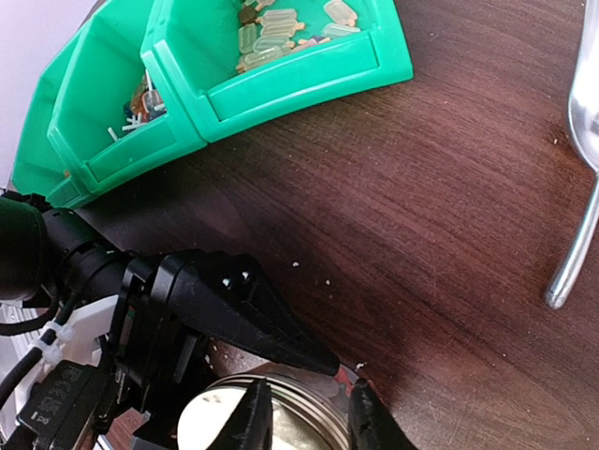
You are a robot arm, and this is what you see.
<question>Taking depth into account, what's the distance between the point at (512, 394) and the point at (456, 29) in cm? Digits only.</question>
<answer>21.3</answer>
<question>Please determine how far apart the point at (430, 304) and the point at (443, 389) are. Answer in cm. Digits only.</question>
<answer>4.6</answer>
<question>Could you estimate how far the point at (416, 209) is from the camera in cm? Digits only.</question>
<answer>15.7</answer>
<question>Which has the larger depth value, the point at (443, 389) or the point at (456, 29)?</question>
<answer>point at (456, 29)</answer>
